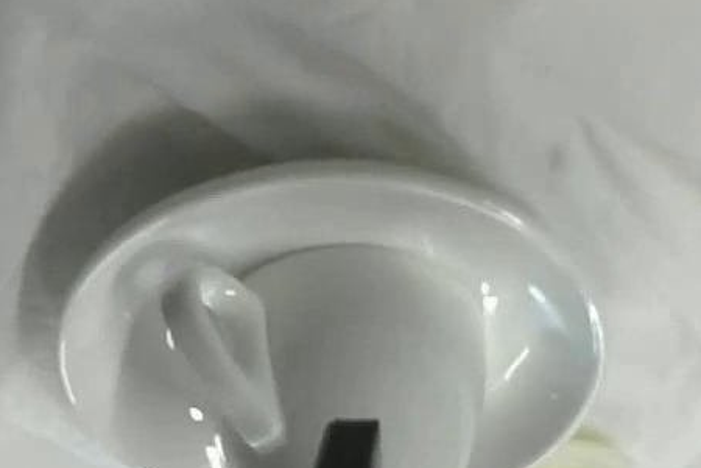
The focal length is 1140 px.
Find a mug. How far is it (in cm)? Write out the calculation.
Location: (368, 350)
Edges: (220, 418), (485, 380)
Apparent size = √((485 − 220)² + (418 − 380)²) = 268 px
Real size ≈ 5.7 cm
Distance = focal length × real size ÷ apparent size = 1140 × 5.7 ÷ 268 = 24.2 cm
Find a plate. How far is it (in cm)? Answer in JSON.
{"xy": [521, 280], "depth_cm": 24.6}
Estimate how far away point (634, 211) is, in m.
0.248
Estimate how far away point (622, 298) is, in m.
0.267
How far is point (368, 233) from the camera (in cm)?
23.3
